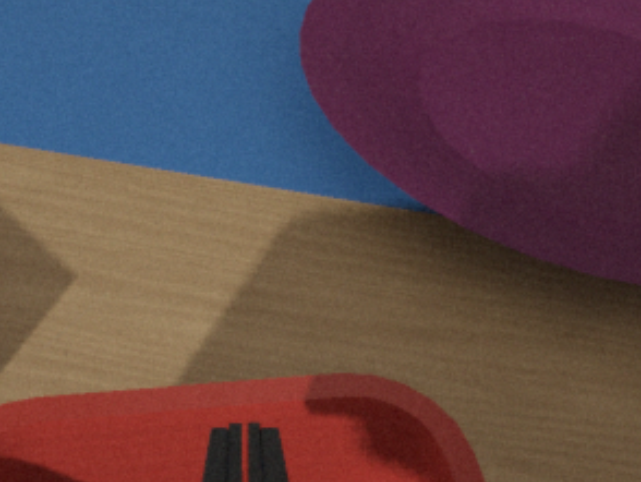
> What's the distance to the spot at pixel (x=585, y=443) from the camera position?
0.260 metres
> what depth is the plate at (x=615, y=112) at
0.361 metres
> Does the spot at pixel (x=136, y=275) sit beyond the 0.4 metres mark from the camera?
no
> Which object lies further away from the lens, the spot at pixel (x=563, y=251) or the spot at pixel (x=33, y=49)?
the spot at pixel (x=33, y=49)
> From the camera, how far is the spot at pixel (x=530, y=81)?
0.368 metres
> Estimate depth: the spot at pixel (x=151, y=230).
0.293 metres
